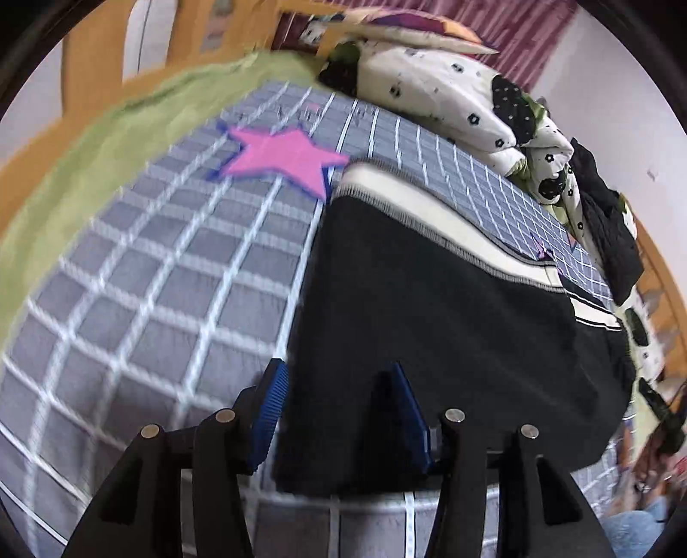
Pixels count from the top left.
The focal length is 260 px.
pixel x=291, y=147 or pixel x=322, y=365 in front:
pixel x=322, y=365
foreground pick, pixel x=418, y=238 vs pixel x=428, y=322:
pixel x=428, y=322
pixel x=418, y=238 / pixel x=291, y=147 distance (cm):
18.1
